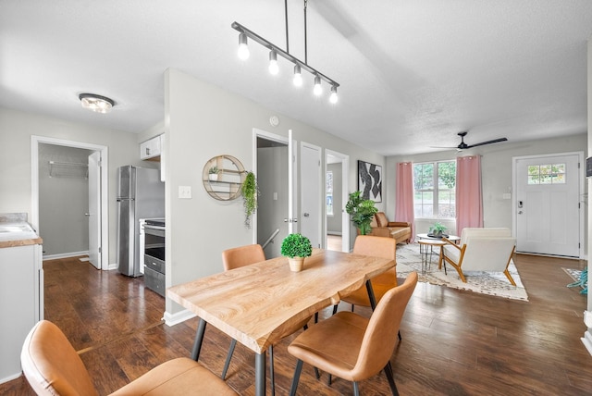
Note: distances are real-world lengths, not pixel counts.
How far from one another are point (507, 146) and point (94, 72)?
7.09 meters

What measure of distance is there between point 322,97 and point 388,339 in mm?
2646

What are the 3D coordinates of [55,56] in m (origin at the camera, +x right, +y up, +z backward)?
(-2.00, 1.18, -2.13)

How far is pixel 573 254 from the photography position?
479cm

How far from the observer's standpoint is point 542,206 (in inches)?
199

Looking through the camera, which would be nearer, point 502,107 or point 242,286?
point 242,286

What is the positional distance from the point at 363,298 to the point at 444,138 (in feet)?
14.3

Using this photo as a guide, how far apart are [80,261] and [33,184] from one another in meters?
1.87

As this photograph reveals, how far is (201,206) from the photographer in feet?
8.46

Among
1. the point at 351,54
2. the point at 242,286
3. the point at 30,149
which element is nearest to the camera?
the point at 242,286

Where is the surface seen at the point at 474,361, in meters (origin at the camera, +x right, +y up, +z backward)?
(1.25, -1.14, -1.79)

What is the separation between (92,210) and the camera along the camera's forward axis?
4410mm

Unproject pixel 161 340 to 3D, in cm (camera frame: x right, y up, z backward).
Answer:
(-111, -117, -210)

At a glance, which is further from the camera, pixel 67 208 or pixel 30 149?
pixel 67 208

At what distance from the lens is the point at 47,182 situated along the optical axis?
4.84 metres

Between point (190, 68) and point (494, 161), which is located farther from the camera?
point (494, 161)

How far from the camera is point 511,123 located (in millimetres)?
4035

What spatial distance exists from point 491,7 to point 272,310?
220cm

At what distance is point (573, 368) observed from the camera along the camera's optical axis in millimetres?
1712

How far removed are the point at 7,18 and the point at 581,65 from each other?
451cm

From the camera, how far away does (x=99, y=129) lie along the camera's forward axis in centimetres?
407

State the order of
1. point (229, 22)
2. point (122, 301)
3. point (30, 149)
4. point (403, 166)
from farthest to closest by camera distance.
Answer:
1. point (403, 166)
2. point (30, 149)
3. point (122, 301)
4. point (229, 22)

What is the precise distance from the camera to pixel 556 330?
7.21 ft
